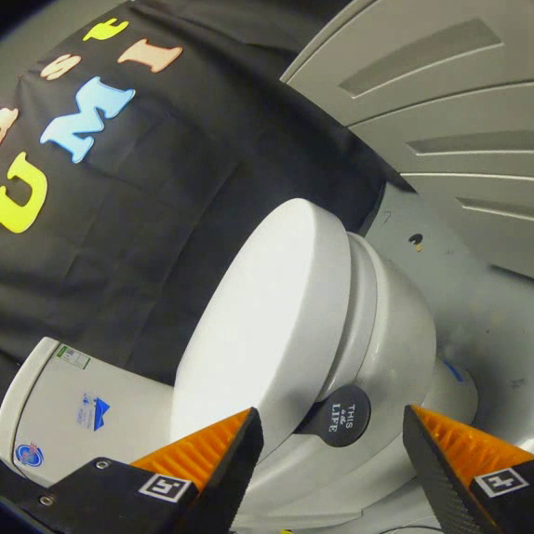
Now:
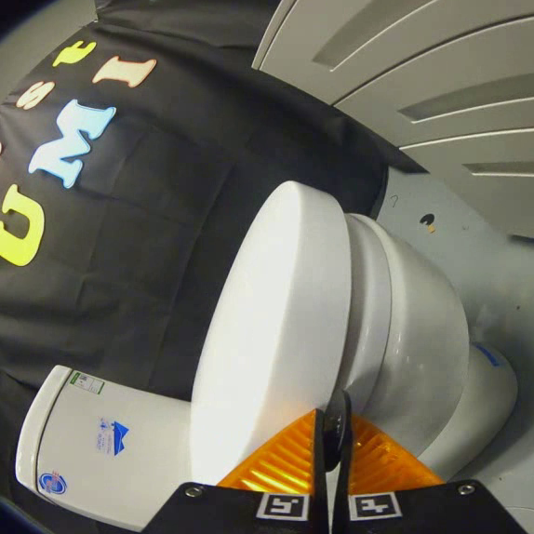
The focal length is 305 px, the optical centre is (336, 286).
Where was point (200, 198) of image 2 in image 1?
[202, 190]
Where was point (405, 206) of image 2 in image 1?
[396, 224]
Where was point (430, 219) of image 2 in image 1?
[418, 239]
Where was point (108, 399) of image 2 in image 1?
[92, 375]
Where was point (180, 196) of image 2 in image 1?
[182, 186]
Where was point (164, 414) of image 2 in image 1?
[146, 395]
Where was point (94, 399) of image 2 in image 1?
[78, 374]
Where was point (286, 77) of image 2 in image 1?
[309, 95]
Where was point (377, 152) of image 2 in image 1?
[377, 166]
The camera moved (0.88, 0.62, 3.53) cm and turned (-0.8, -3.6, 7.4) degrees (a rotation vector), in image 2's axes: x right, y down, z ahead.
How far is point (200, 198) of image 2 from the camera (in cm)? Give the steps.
Same point in image 1: (202, 190)
Lens distortion: too large to triangulate
Estimated depth ≈ 84.9 cm
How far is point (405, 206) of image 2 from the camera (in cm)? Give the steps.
Same point in image 1: (396, 224)
Lens distortion: too large to triangulate
Estimated depth ≈ 80.6 cm
